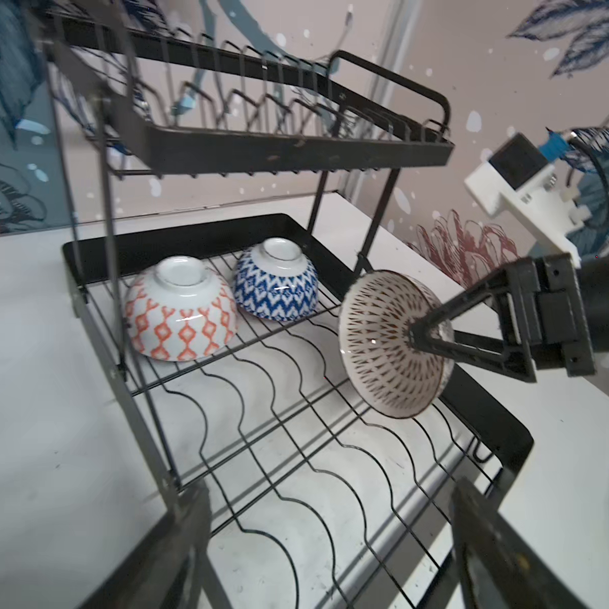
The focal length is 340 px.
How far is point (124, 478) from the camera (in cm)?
26.4
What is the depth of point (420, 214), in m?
0.76
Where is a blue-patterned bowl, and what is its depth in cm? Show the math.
Position in the image: (277, 284)
Edge pixels: (275, 319), (278, 237)
Size in pixels = sqrt((278 - 275)^2 + (319 - 237)^2) = 82 px
Real size ≈ 9.4 cm
Distance = focal length * real size / size in pixels = 340 * 9.4 / 82 = 39.0 cm
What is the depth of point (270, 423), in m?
0.31
